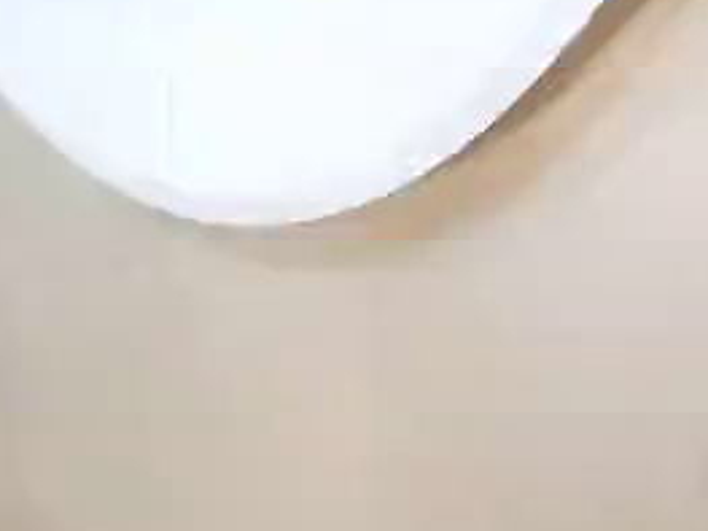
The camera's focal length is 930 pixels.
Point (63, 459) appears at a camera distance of 0.195 m.
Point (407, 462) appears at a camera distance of 0.131 m.
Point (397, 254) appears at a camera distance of 0.118 m.
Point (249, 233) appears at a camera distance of 0.134 m.
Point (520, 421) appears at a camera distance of 0.116 m.
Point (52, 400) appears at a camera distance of 0.189 m.
